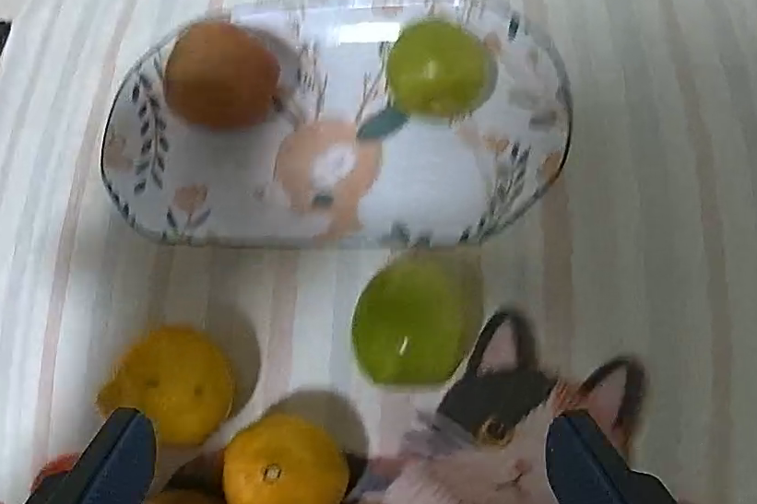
To move the lemon farther from the frame's centre, would a left or right pan of the camera help?
=> right
If you stood in front of the camera looking at it, would the lemon be on your left?
=> no
From the camera's view, would pushing the yellow citrus on its left side make it slide toward the green apple?
=> yes
Exchanging the green apple with the yellow citrus, does the yellow citrus travel toward the image's right or left side?
=> right
If this photo were flipped upside down, would the lemon appear below the green apple?
=> no
